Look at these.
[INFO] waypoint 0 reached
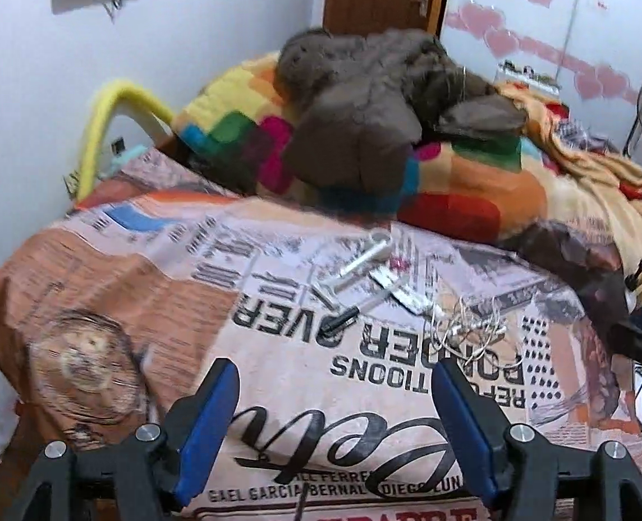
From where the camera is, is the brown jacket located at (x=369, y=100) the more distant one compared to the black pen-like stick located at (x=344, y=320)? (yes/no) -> Yes
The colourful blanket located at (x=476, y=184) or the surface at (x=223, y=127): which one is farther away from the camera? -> The surface at (x=223, y=127)
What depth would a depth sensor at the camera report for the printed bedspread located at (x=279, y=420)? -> Roughly 11.0 inches
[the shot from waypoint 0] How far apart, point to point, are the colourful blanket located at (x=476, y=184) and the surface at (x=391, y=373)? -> Roughly 14.5 inches
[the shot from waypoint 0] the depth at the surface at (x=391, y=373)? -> Roughly 12.5 inches
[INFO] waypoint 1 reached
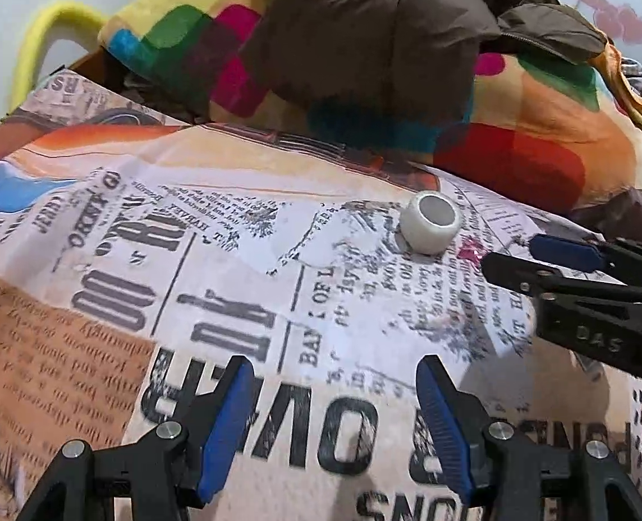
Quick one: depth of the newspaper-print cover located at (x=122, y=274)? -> Roughly 7.5 inches
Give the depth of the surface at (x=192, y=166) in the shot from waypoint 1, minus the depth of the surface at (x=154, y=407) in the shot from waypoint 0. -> -1.5 inches
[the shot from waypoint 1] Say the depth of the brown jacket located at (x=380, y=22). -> Roughly 7.6 inches
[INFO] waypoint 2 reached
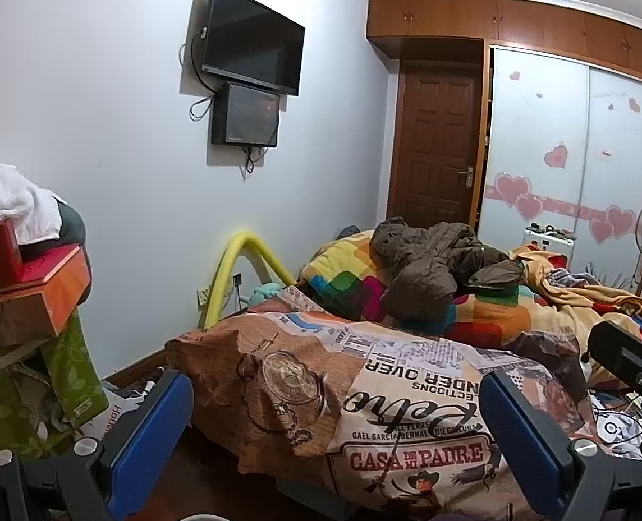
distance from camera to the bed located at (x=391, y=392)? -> Roughly 25.9 inches
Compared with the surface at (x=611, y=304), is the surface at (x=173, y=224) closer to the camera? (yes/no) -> No
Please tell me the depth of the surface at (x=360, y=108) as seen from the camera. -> Roughly 104.2 inches
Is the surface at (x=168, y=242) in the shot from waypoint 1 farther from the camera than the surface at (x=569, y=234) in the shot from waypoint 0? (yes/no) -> No
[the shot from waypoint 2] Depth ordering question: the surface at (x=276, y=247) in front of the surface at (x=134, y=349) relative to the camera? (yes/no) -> No
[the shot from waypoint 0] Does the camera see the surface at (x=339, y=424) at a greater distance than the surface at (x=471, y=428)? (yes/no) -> Yes
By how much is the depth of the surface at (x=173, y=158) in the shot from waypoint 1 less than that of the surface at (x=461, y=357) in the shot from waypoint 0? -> 3.2 inches
